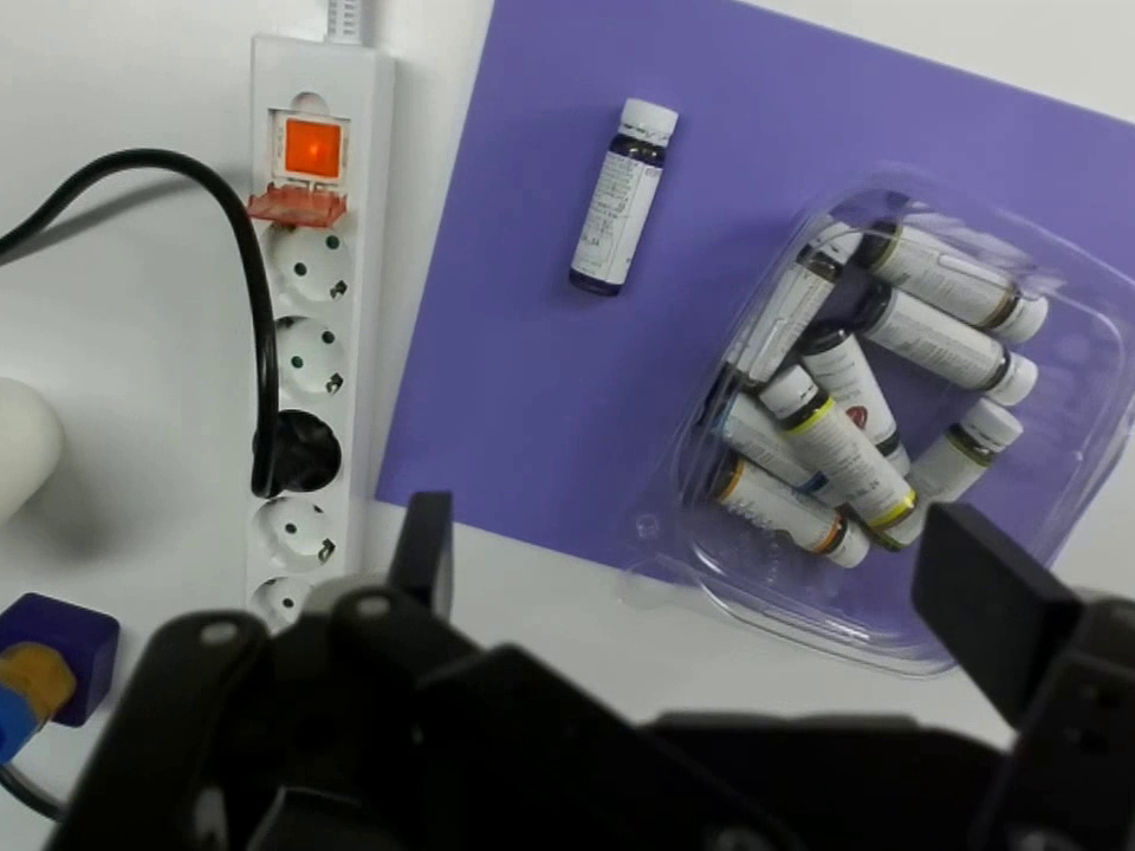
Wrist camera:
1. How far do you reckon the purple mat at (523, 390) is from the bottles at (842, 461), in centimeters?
14.6 cm
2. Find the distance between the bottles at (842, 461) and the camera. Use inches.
14.7 in
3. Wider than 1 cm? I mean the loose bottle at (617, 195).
yes
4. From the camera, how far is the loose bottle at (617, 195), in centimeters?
35.2 cm
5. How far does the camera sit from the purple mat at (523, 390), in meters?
0.409 m
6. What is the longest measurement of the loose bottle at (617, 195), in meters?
0.076 m
